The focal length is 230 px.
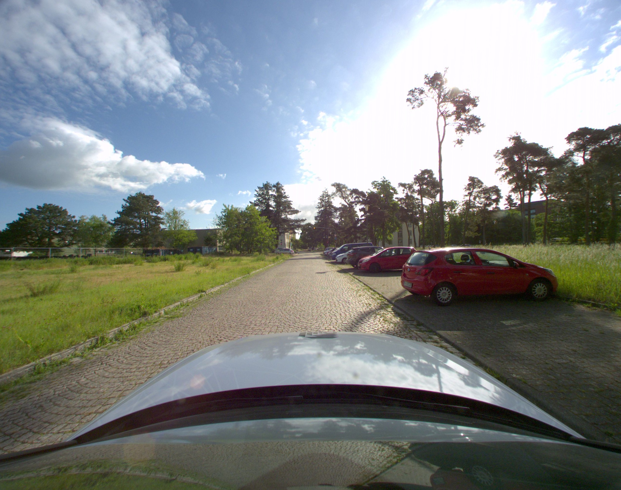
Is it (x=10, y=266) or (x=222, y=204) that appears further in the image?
(x=222, y=204)

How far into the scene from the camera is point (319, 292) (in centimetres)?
790

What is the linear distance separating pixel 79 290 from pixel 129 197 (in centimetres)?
7702

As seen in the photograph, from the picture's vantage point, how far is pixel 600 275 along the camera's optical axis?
6064 mm

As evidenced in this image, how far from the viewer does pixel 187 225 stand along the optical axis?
72767 millimetres

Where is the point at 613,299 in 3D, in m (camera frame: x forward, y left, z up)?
(5.23, -6.72, -1.24)

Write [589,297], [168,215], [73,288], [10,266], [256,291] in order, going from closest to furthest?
[589,297] → [256,291] → [73,288] → [10,266] → [168,215]

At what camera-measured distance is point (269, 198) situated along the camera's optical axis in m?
64.7

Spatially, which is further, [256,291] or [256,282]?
[256,282]

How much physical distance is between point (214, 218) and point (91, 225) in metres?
51.8

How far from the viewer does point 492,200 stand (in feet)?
205

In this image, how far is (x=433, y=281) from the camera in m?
5.99

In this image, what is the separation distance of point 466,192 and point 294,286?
77444 mm

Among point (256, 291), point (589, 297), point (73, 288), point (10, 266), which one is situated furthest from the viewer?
point (10, 266)

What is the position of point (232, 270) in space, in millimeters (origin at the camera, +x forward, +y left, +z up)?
(15678, 5556, -1787)

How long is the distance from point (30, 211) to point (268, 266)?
92430mm

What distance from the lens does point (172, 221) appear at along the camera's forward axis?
67898 mm

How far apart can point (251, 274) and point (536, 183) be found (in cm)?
5369

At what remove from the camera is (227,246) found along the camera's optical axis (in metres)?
45.7

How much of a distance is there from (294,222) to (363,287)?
201 feet

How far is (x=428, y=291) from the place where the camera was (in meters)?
5.99

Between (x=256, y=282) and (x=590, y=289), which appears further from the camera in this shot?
(x=256, y=282)

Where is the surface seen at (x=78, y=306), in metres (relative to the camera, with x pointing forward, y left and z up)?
(6.35, 6.45, -1.70)
